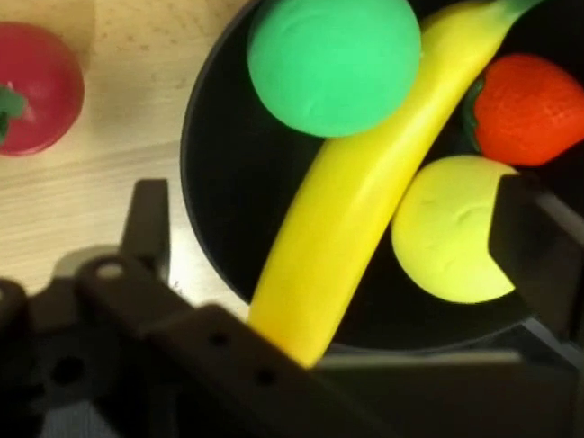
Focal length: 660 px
### Depth reading at the red radish @ (39, 77)? Report lengths in cm. Tell me briefly.
The depth of the red radish @ (39, 77) is 22.5 centimetres.

### Depth reading at the long yellow banana @ (372, 186)? Report lengths in cm. Tell me briefly.
The depth of the long yellow banana @ (372, 186) is 25.1 centimetres.

### Depth reading at the matte green ball @ (333, 51)? Report lengths in cm. Tell me briefly.
The depth of the matte green ball @ (333, 51) is 21.0 centimetres.

### Depth reading at the yellow ball @ (450, 231)? Report lengths in cm. Tell me briefly.
The depth of the yellow ball @ (450, 231) is 25.5 centimetres.

### Depth reading at point (256, 35)? Report lengths in cm. Tell me briefly.
The depth of point (256, 35) is 21.8 centimetres.

### Depth reading at point (221, 95)? Report lengths in cm. Tell me briefly.
The depth of point (221, 95) is 24.4 centimetres.

### Depth check: is point (506, 253) in front of point (74, 29) from the camera's point of view?
Yes

